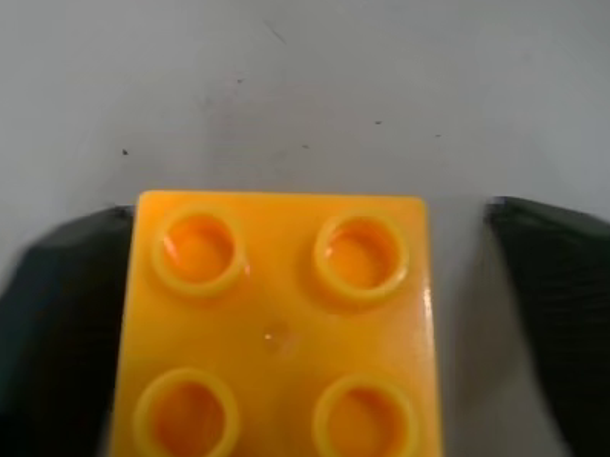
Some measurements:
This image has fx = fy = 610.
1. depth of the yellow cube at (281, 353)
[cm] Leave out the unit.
7
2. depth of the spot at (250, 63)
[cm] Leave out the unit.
11
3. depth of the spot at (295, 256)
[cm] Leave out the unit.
7
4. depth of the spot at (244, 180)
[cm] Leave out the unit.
10
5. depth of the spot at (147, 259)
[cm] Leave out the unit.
7
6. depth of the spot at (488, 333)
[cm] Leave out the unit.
10
